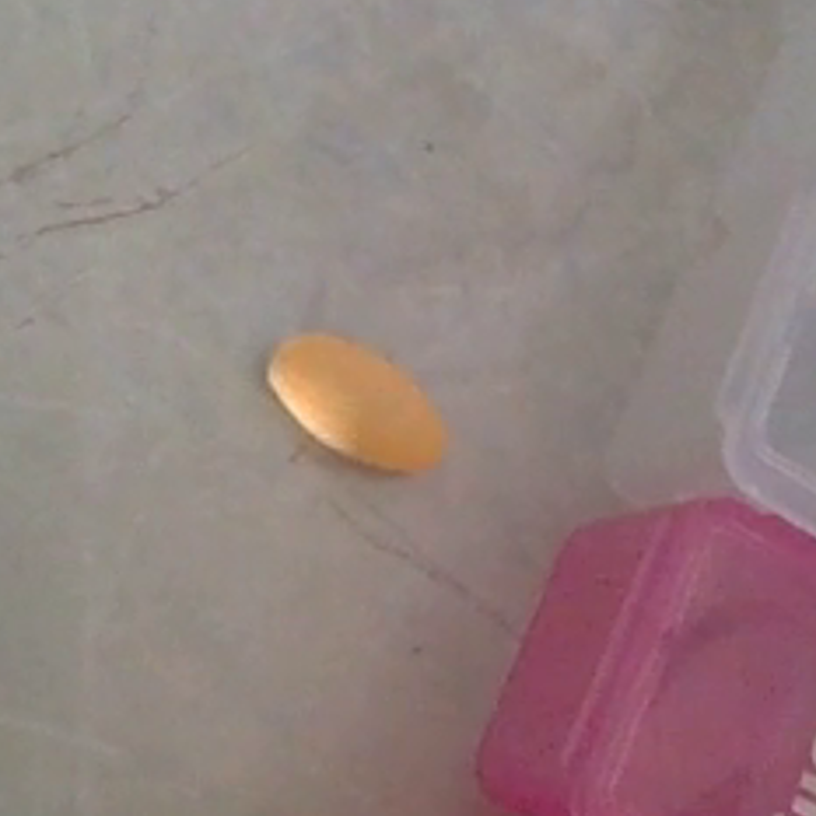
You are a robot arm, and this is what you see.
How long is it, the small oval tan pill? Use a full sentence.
The overall length of the small oval tan pill works out to 1.5 centimetres.
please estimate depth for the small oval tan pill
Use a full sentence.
In camera coordinates, the small oval tan pill has a depth of 10.6 centimetres.
